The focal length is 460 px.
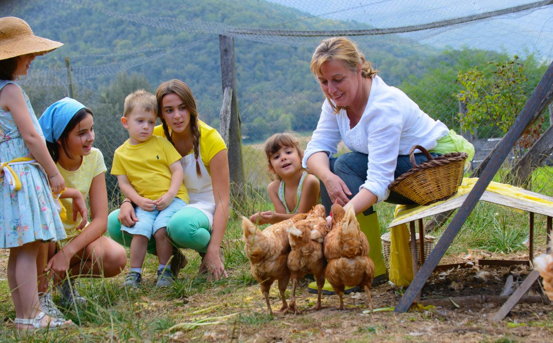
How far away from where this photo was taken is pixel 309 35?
5.68 meters

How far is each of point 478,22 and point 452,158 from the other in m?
3.54

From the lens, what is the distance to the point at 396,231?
3.16 m

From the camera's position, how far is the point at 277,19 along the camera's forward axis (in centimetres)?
652

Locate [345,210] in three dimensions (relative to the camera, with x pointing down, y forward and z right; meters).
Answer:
(0.22, 2.59, 0.39)

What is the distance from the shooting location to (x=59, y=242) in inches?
117

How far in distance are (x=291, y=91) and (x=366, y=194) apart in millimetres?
4751

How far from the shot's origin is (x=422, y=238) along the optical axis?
9.94ft

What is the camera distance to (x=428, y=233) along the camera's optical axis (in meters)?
4.48

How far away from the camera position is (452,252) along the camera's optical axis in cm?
420

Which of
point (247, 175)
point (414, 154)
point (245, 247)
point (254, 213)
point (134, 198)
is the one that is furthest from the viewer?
point (247, 175)

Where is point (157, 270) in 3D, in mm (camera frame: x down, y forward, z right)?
(835, 3906, -1001)

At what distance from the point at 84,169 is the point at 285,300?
1.63m

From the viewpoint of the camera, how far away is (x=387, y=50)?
8.04m

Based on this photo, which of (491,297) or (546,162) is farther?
(546,162)

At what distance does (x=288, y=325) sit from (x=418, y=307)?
2.45 ft

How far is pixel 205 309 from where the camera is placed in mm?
2725

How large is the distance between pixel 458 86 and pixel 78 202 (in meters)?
7.27

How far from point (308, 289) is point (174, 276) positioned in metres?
1.06

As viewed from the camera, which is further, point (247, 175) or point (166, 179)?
point (247, 175)

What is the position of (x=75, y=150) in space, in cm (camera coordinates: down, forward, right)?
(-14, 304, -132)

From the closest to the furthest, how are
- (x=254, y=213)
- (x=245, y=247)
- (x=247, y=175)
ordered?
(x=245, y=247)
(x=254, y=213)
(x=247, y=175)

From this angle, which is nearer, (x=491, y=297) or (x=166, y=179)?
(x=491, y=297)
